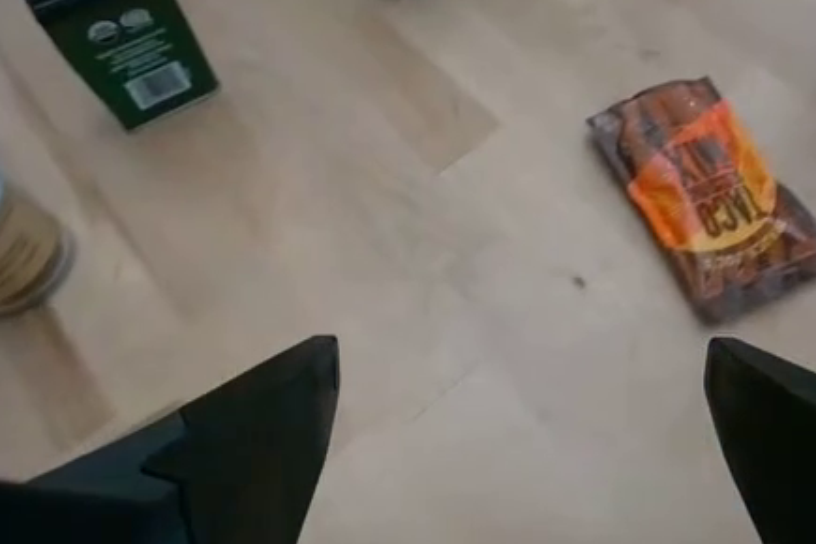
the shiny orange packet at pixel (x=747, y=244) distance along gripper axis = 18 cm
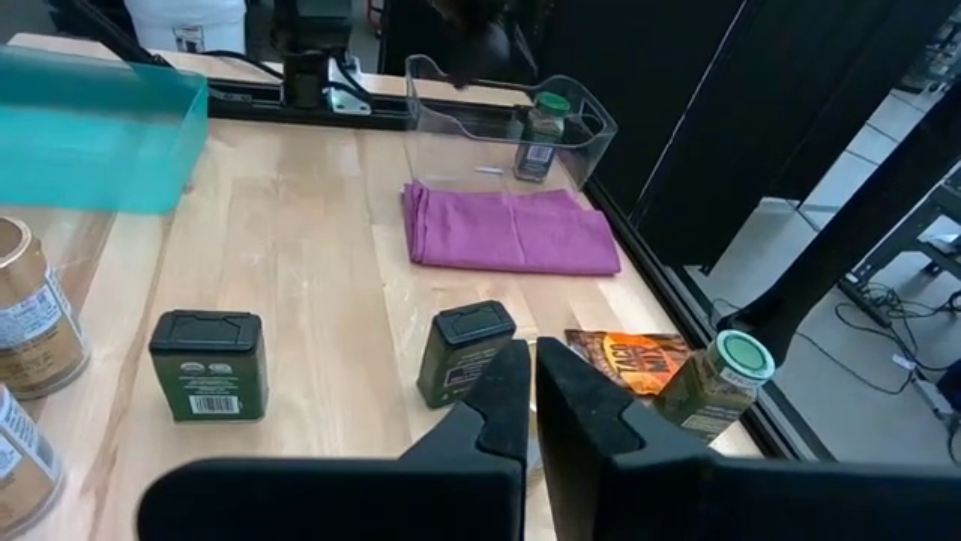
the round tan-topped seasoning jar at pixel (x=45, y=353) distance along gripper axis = 17 cm
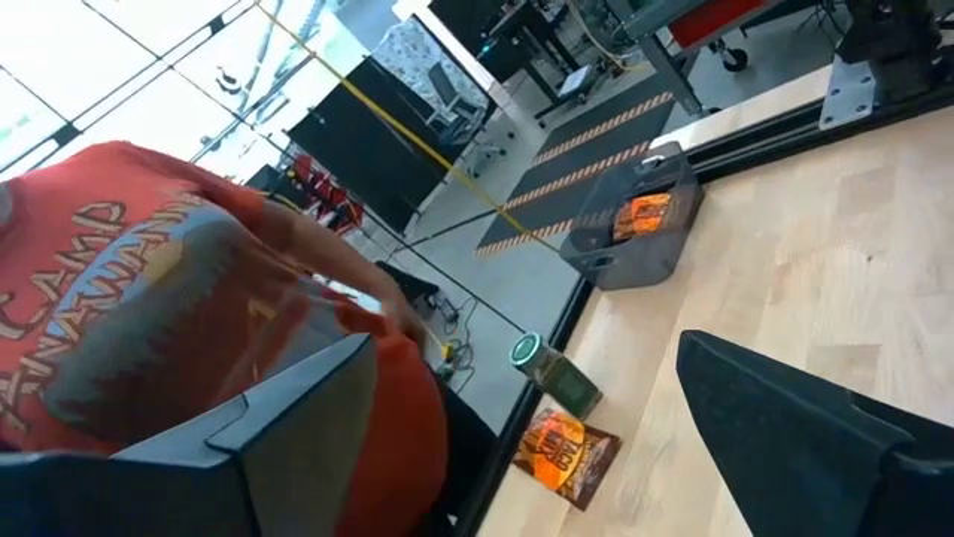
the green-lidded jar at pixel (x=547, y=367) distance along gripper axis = 35 cm
